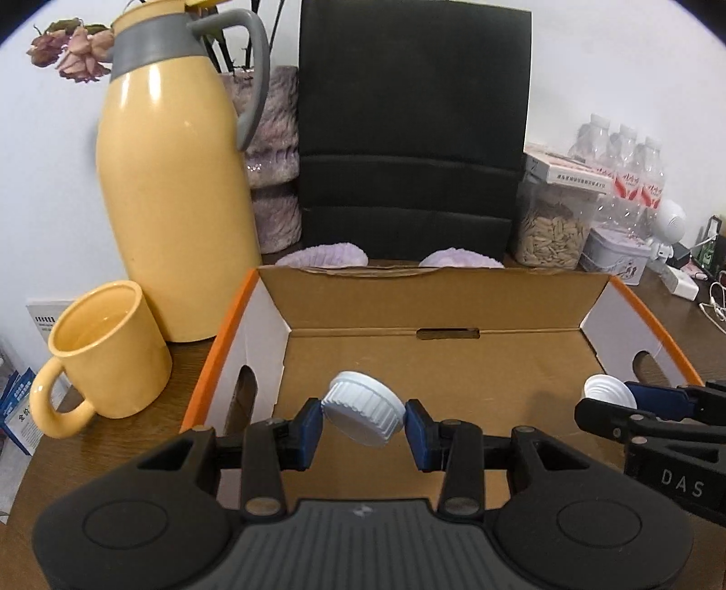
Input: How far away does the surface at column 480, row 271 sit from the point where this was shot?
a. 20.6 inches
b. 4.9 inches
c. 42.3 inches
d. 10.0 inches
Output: d
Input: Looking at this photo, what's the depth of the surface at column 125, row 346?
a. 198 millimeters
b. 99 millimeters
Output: a
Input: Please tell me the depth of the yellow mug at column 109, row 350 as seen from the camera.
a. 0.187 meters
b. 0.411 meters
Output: a
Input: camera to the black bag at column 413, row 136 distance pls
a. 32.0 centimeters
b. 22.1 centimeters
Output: a
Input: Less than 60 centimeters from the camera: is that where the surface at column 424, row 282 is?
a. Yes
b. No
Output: a
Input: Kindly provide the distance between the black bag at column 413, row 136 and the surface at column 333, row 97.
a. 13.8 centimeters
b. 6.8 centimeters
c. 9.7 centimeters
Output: c
